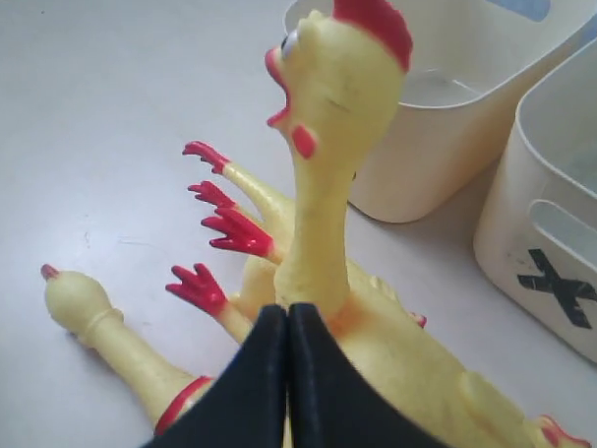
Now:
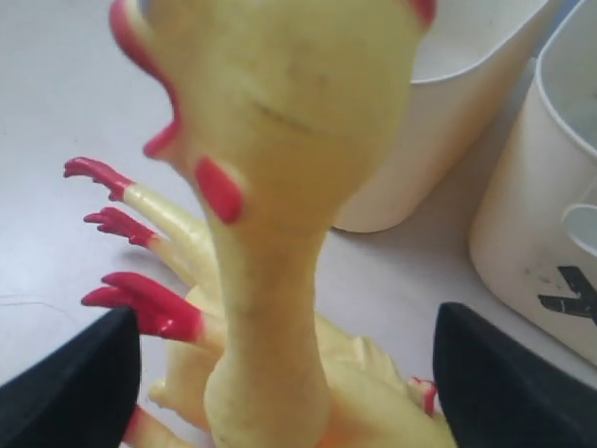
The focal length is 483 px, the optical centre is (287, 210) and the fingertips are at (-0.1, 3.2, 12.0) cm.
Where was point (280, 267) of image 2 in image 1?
[329, 185]
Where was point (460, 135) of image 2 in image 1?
[471, 155]
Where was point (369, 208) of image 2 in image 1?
[393, 201]
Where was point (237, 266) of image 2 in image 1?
[307, 184]
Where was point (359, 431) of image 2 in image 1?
[364, 315]
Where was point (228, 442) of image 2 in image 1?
[286, 299]
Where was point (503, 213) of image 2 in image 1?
[493, 210]
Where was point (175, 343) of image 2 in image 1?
[253, 260]
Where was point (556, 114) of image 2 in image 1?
[525, 139]
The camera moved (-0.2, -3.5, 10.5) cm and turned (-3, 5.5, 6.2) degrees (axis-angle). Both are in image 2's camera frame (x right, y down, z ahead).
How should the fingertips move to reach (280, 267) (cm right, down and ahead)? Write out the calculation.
In image 1: (329, 185)
Lens distortion: small
Without the rotation = (329, 185) rotated by (3, -5.5, -6.2) degrees = (278, 158)
Shift in y = 158 − 267 = -109 px
Pixels from centre = 158 − 210 = -52 px
Depth = (focal length × move down − pixels from centre × move ahead) ÷ shift = (483 × (-3.5) − (-52) × 10.5) ÷ (-109) = (-1690.5 − (-546)) ÷ (-109) = -1144.5 ÷ (-109) = 10.5 cm
Right of the camera = (x − centre x) × depth ÷ focal length = (280 − 287) × 10.5 ÷ 483 = -0.2 cm
Down from the camera = (y − centre y) × depth ÷ focal length = (267 − 210) × 10.5 ÷ 483 = 1.2 cm
Offset = (right, down, depth) − fingertips = (-0.2, 1.2, 10.5) − (-0.1, 3.2, 12.0) = (-0.1, -2.0, -1.5) cm
Between the fingers? no
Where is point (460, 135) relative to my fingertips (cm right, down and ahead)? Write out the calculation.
In image 1: (471, 155)
Lens distortion: small
Without the rotation = (471, 155) rotated by (3, -5.5, -6.2) degrees = (413, 115)
Shift in x = 413 − 460 = -47 px
Pixels from centre = 413 − 287 = 126 px
Depth = (focal length × move right − pixels from centre × move ahead) ÷ shift = (483 × (-0.2) − 126 × 10.5) ÷ (-47) = (-96.6 − 1323) ÷ (-47) = -1419.6 ÷ (-47) = 30.2 cm
Right of the camera = (x − centre x) × depth ÷ focal length = (460 − 287) × 30.2 ÷ 483 = 10.8 cm
Down from the camera = (y − centre y) × depth ÷ focal length = (135 − 210) × 30.2 ÷ 483 = -4.7 cm
Offset = (right, down, depth) − fingertips = (10.8, -4.7, 30.2) − (-0.1, 3.2, 12.0) = (10.9, -7.9, 18.2) cm
Between the fingers? no
